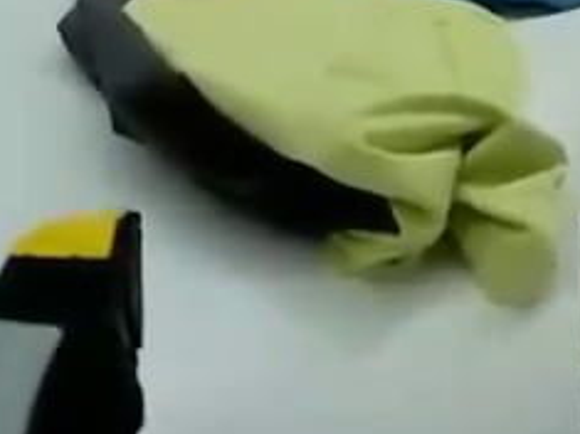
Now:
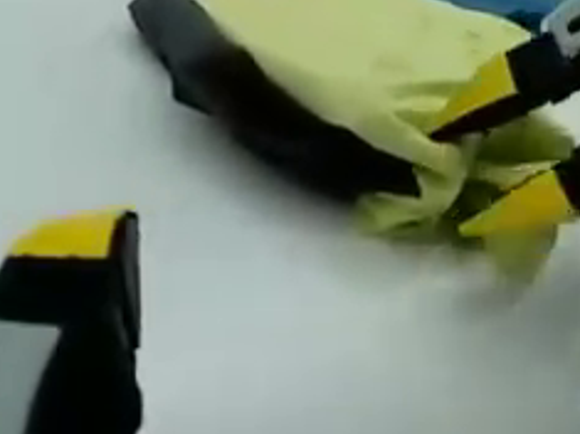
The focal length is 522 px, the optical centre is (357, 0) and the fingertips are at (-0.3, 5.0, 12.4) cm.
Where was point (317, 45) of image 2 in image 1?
[266, 51]
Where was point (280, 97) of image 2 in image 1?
[230, 126]
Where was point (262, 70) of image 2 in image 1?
[204, 91]
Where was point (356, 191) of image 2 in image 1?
[326, 230]
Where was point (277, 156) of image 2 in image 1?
[231, 195]
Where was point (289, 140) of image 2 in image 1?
[241, 178]
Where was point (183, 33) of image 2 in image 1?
[117, 53]
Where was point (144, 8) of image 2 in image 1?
[74, 28]
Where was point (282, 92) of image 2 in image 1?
[232, 121]
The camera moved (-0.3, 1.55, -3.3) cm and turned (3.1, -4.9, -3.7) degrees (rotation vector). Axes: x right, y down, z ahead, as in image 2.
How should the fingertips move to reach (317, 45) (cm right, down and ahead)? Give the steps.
Match in image 1: (266, 51)
Lens distortion: small
Without the rotation = (266, 51) rotated by (-3.1, 4.9, 3.7) degrees = (307, 74)
Disparity in y = 74 - 45 = 29 px
Pixels from centre = 74 - 0 = 74 px
Depth = (focal length * move down - pixels from centre * move ahead) / disparity = (522 * 1.55 - 74 * (-3.3)) / 29 = (809.1 - (-244.2)) / 29 = 1053.3 / 29 = 36.3 cm
Right of the camera = (x - centre x) * depth / focal length = (317 - 357) * 36.3 / 522 = -2.8 cm
Down from the camera = (y - centre y) * depth / focal length = (45 - 0) * 36.3 / 522 = 3.1 cm
From the fingertips = (right, down, depth) - fingertips = (-2.8, 3.1, 36.3) - (-0.3, 5.0, 12.4) = (-2.5, -1.9, 23.9) cm
Between the fingers? no
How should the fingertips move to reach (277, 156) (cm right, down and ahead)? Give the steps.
Match in image 1: (231, 195)
Lens distortion: large, but it has little effect on this depth
Without the rotation = (231, 195) rotated by (-3.1, 4.9, 3.7) degrees = (262, 217)
Disparity in y = 217 - 156 = 61 px
Pixels from centre = 217 - 0 = 217 px
Depth = (focal length * move down - pixels from centre * move ahead) / disparity = (522 * 1.55 - 217 * (-3.3)) / 61 = (809.1 - (-716.1)) / 61 = 1525.2 / 61 = 25.0 cm
Right of the camera: about -4.0 cm
Down from the camera: about 7.8 cm
From the fingertips = (right, down, depth) - fingertips = (-4.0, 7.8, 25.0) - (-0.3, 5.0, 12.4) = (-3.7, 2.8, 12.6) cm
Between the fingers? no
